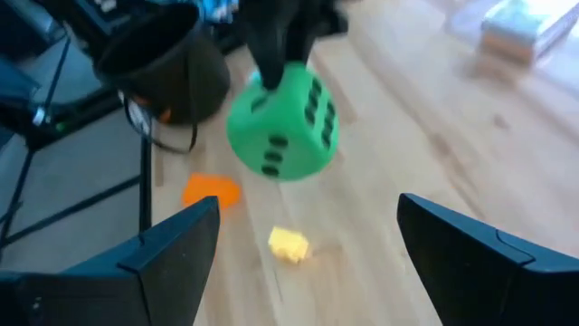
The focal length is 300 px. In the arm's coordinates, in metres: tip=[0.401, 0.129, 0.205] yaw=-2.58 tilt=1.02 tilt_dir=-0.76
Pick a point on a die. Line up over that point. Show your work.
Die: at (282, 121)
Spot straight below the gripper: (384, 305)
Gap right in the picture ≈ -0.040 m
Gap up in the picture ≈ 0.110 m
Picture right, in the arm's axes = (cos(yaw), sin(yaw)) = (cos(-2.58), sin(-2.58)) = (-0.846, -0.533)
Picture up, in the arm's axes = (-sin(yaw), cos(yaw)) = (0.533, -0.846)
Move = gap right × picture right + gap up × picture up = -0.040 × (-0.846, -0.533) + 0.110 × (0.533, -0.846) = (0.092, -0.072) m
Goal = tip + move = (0.401, 0.129) + (0.092, -0.072) = (0.493, 0.057) m
Length of the move = √(0.092² + (-0.072)²) = 0.117 m
Lined up already (within 0.02 m)? 0.117 ≥ 0.02, so no
